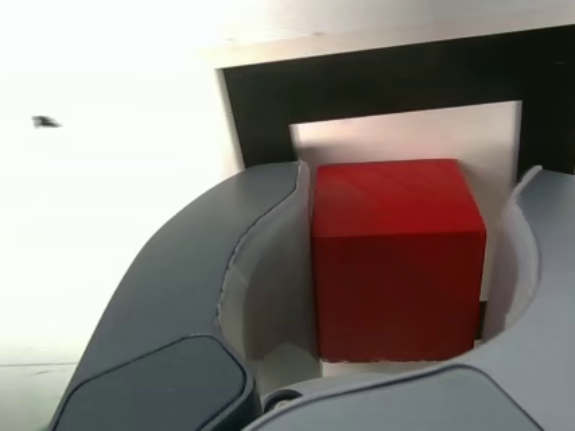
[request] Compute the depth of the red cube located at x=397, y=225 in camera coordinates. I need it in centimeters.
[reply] approximately 12.1 cm
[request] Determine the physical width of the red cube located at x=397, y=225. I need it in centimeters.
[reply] approximately 3.8 cm
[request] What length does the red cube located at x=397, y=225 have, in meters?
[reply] approximately 0.054 m
